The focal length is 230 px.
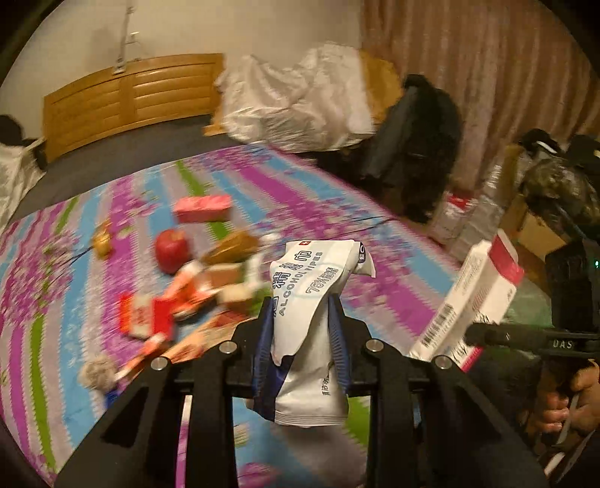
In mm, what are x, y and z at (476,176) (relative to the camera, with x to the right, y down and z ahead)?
(1099, -454, 1098)

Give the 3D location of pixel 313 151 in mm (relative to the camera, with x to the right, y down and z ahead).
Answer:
(70, -610, 1356)

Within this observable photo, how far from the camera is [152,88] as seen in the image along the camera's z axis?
1.083 m

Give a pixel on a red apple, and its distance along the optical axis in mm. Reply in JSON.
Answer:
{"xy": [171, 246], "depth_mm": 348}

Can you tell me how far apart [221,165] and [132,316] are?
2.135 ft

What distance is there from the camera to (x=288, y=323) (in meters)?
0.107

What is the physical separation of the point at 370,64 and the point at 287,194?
1.530 m

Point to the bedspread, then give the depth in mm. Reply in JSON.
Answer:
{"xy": [337, 210], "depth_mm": 571}

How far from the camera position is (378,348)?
7.6 centimetres

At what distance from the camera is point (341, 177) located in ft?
5.565

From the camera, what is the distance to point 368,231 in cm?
51.6

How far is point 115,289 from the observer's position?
1.010 ft

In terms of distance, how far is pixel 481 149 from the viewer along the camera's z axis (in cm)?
100.8

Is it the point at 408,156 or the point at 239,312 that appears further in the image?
the point at 408,156

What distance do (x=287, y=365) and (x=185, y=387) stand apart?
5.5 cm

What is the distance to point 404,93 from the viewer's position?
1012mm

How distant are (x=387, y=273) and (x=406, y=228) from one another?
19.4 centimetres

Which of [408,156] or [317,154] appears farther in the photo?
[317,154]

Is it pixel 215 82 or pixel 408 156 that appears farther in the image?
pixel 215 82
